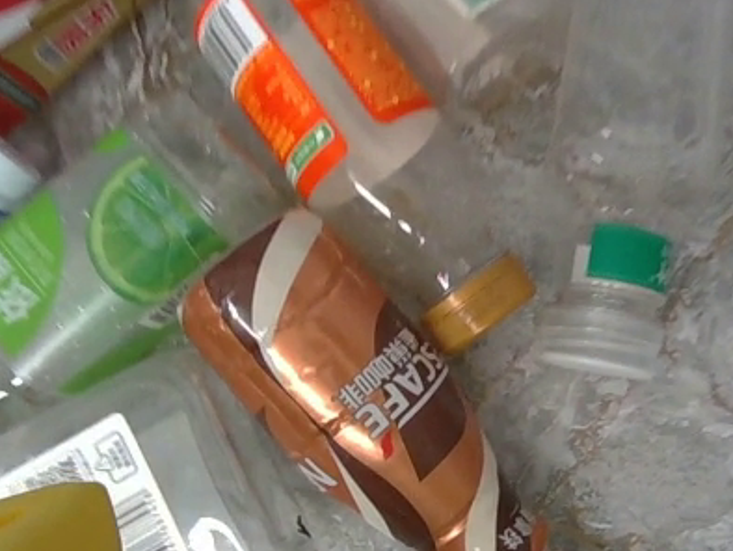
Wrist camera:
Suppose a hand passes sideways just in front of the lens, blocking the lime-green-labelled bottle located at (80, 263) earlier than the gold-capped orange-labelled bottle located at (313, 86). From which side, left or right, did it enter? left
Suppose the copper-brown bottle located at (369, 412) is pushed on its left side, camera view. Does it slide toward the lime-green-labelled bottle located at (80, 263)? no
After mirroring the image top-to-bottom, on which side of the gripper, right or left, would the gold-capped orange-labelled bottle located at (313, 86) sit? left
